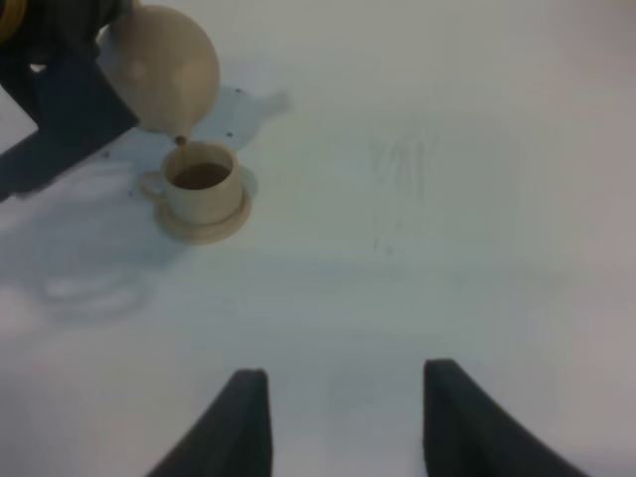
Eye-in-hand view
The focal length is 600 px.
**What distance separates the teacup from the camera (inches)?**
approximately 17.4 inches

**How broad is the teacup (inches)?**
approximately 2.4 inches

**Measure how far the teacup seen at (199, 186) and the white table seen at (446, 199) are from each other. Answer in inches.**
approximately 7.5 inches

